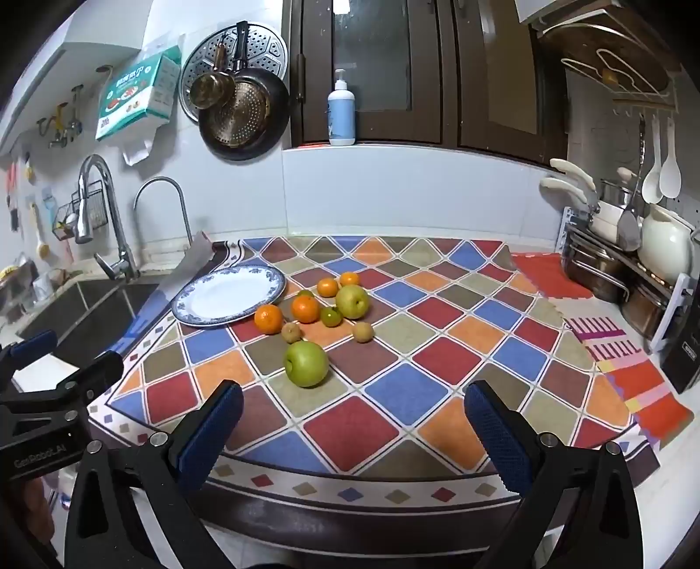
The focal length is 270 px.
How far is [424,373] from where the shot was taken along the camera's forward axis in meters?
0.298

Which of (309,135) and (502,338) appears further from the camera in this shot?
(309,135)

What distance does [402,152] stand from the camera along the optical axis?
0.513 metres

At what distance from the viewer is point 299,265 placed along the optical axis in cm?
56.4

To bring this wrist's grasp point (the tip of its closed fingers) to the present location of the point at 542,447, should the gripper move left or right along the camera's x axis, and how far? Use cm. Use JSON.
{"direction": "right", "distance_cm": 5.6}

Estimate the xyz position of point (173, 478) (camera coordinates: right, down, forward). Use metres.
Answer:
(-0.047, 0.046, 0.047)

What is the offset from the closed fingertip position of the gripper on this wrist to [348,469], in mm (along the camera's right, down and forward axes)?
(-6, 108, 70)

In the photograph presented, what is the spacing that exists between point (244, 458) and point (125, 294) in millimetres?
626

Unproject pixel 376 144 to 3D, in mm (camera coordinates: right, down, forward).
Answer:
(52, -357, 540)

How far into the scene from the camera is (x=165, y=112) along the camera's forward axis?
0.398 meters

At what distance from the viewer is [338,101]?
1.509 ft

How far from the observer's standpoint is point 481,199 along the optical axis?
1.819 ft

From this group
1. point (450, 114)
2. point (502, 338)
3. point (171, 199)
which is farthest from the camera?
point (171, 199)

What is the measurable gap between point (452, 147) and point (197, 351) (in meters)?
0.679

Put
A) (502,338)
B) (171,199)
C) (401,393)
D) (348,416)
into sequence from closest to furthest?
(348,416)
(401,393)
(502,338)
(171,199)

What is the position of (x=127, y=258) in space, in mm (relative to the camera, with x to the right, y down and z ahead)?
(-644, -120, 559)

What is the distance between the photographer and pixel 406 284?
485 millimetres

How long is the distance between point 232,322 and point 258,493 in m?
0.271

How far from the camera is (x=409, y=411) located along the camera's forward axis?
25.4cm

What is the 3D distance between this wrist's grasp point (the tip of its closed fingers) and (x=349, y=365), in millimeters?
188

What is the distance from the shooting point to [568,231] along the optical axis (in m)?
0.512

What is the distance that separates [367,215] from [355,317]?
308 millimetres

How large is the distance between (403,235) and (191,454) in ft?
1.945

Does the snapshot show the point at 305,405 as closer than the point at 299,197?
Yes

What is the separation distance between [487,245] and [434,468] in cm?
53.3

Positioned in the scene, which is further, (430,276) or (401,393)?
(430,276)

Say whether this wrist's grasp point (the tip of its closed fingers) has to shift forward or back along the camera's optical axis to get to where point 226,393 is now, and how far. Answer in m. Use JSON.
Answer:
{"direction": "back", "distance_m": 0.037}
